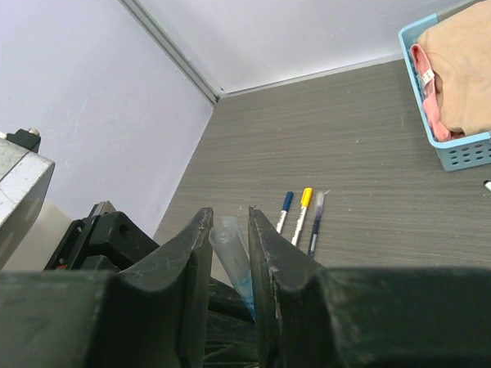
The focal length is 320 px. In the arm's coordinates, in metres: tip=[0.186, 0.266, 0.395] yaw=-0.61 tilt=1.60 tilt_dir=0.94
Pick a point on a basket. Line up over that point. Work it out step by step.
Basket: pixel (475, 150)
Spot straight below the gripper: (408, 364)
Error right in the image ≈ 0.177 m
Error up in the image ≈ 0.230 m
Image right, in the arm's axes = (cos(yaw), sin(yaw)) = (cos(-0.61), sin(-0.61)) = (0.820, -0.573)
Image up, in the arm's axes = (-sin(yaw), cos(yaw)) = (0.573, 0.820)
Move = error right · image right + error up · image up = 0.177 · (0.820, -0.573) + 0.230 · (0.573, 0.820) = (0.277, 0.087) m
New position = tip + move = (0.186, 0.266) + (0.277, 0.087) = (0.463, 0.353) m
Length of the move = √(0.277² + 0.087²) = 0.290 m
Lined up already (within 0.02 m)? 0.290 ≥ 0.02, so no
